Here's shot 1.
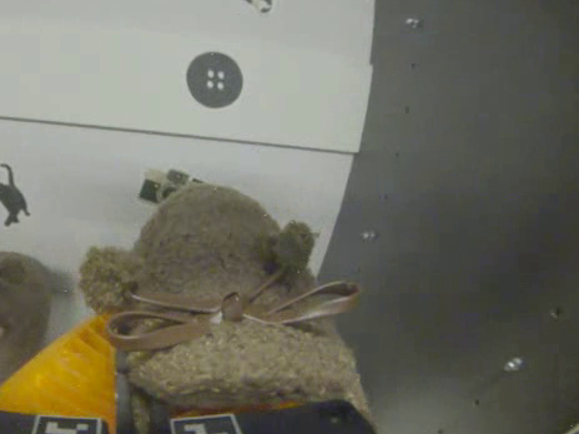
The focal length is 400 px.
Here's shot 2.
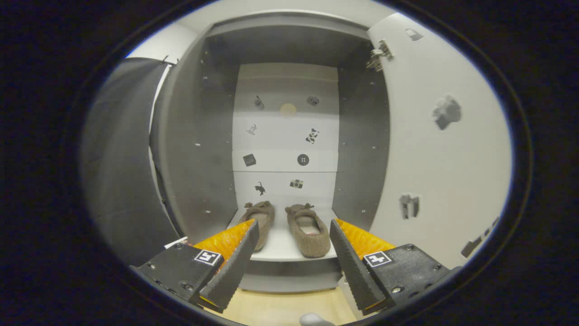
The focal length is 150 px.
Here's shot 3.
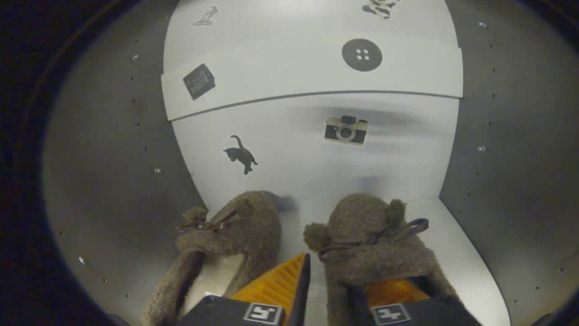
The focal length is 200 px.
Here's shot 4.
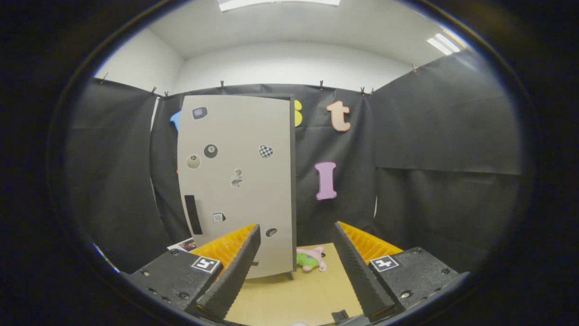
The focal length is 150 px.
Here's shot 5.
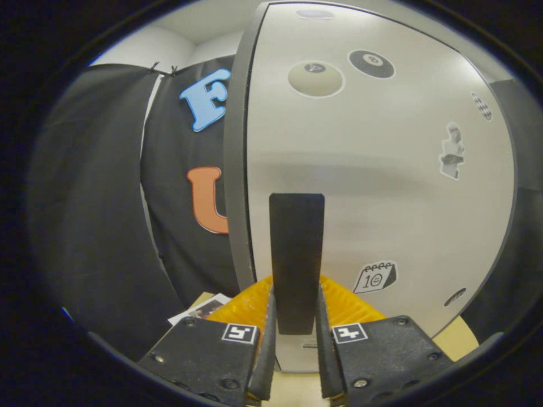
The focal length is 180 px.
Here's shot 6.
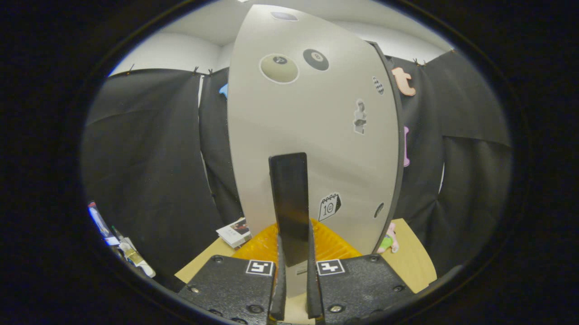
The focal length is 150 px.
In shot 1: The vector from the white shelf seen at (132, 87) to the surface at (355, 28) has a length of 15.9 cm.
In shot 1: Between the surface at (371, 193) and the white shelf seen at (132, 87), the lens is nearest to the white shelf seen at (132, 87).
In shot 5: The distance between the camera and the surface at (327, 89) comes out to 11.4 cm.
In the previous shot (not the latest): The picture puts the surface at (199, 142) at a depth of 69.3 cm.
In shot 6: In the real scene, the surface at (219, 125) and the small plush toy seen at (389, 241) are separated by 127.4 cm, point to point.
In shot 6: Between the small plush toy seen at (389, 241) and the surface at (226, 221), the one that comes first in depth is the small plush toy seen at (389, 241).
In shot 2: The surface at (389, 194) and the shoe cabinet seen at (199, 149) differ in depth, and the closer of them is the surface at (389, 194).
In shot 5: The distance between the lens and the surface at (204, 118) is 67.6 cm.
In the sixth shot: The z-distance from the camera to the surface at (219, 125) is 87.8 cm.
